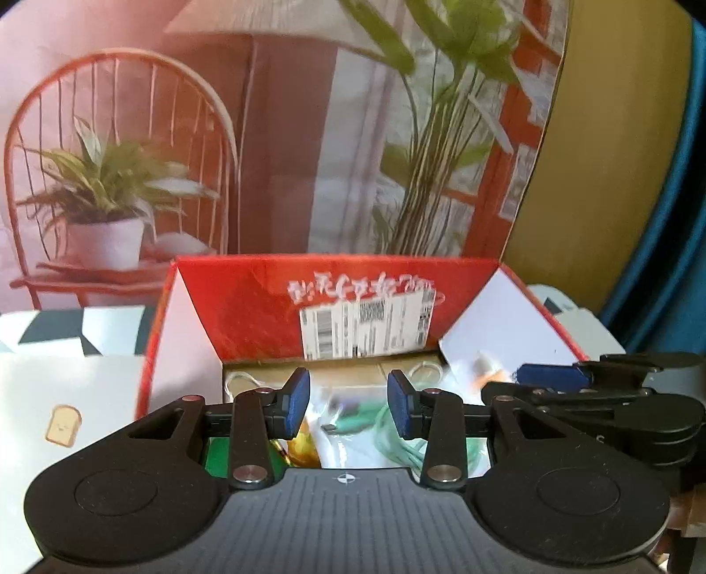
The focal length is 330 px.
Which sits further from the lens, the spot at pixel (379,273) or the spot at pixel (453,350)?
The spot at pixel (453,350)
Quick one: the spot at pixel (402,319) or the spot at pixel (189,340), which is farther out from the camera?
The spot at pixel (402,319)
the spot at pixel (198,158) or the spot at pixel (554,213) nearer to camera
The spot at pixel (198,158)
Estimate the distance between the camera and the spot at pixel (92,273). Report lengths in mm.
About 424 millimetres
How far apart, point to point, are the spot at pixel (92,273) and the spot at pixel (198,158) in mm?
About 270 millimetres
